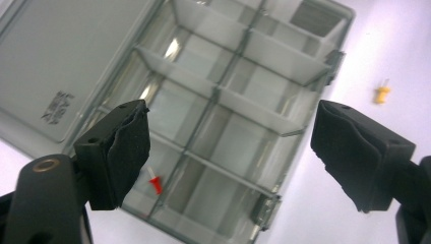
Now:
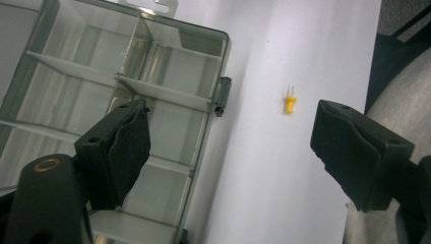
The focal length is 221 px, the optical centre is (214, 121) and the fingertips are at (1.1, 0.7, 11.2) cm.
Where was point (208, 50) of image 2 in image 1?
[316, 28]
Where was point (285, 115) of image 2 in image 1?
[374, 104]
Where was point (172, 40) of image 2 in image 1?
[284, 10]
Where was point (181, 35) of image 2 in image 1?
[300, 7]
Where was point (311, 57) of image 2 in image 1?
[408, 56]
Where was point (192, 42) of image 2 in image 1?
[305, 17]
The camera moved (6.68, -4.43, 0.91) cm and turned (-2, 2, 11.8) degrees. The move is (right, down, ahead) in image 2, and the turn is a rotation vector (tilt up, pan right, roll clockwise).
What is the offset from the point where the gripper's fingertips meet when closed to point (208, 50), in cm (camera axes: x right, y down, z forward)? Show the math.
In image 1: (316, 28)
Lens distortion: small
Corrected for the turn = (316, 28) rotated by (2, -2, -11.8) degrees = (287, 2)
Shift in x = 287 - 208 = 79 px
Pixels from centre = 287 - 214 = 73 px
Depth = (focal length * move right - pixels from centre * move ahead) / shift = (221 * 6.68 - 73 * 0.91) / 79 = (1476.28 - 66.43) / 79 = 1409.85 / 79 = 17.8 cm
Right of the camera = (x - centre x) * depth / focal length = (208 - 214) * 17.8 / 221 = -0.5 cm
Down from the camera = (y - centre y) * depth / focal length = (50 - 121) * 17.8 / 221 = -5.7 cm
Offset = (right, down, depth) - fingertips = (-0.5, -5.7, 17.8) - (1.1, 0.7, 11.2) = (-1.6, -6.4, 6.6) cm
Between the fingers? no
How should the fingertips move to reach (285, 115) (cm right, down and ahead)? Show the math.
In image 1: (374, 104)
Lens distortion: small
Corrected for the turn = (374, 104) rotated by (2, -2, -11.8) degrees = (356, 66)
Shift in x = 356 - 285 = 71 px
Pixels from centre = 356 - 214 = 142 px
Depth = (focal length * move right - pixels from centre * move ahead) / shift = (221 * 6.68 - 142 * 0.91) / 71 = (1476.28 - 129.22) / 71 = 1347.06 / 71 = 19.0 cm
Right of the camera = (x - centre x) * depth / focal length = (285 - 214) * 19.0 / 221 = 6.1 cm
Down from the camera = (y - centre y) * depth / focal length = (115 - 121) * 19.0 / 221 = -0.5 cm
Offset = (right, down, depth) - fingertips = (6.1, -0.5, 19.0) - (1.1, 0.7, 11.2) = (5.0, -1.2, 7.8) cm
Between the fingers? no
